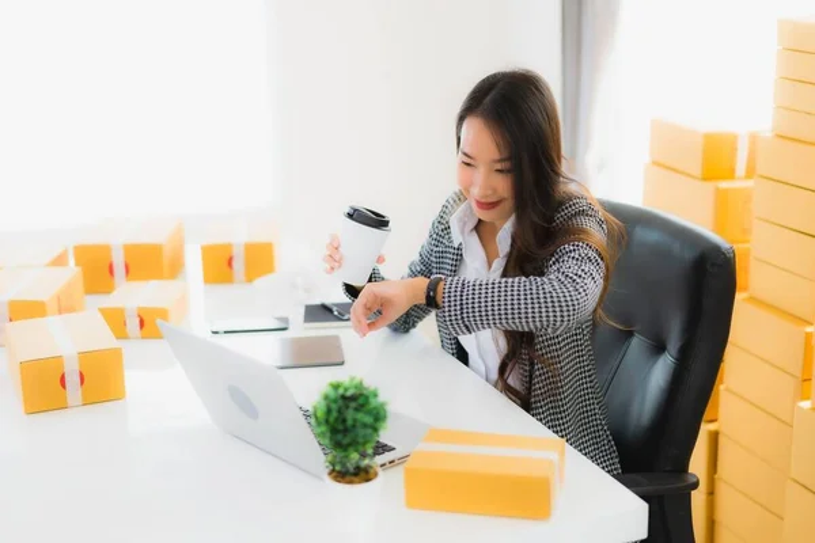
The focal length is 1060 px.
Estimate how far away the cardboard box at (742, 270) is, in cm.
249.0
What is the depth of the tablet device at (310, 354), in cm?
190.6
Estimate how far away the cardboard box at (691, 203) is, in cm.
243.9
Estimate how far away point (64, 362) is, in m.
1.684
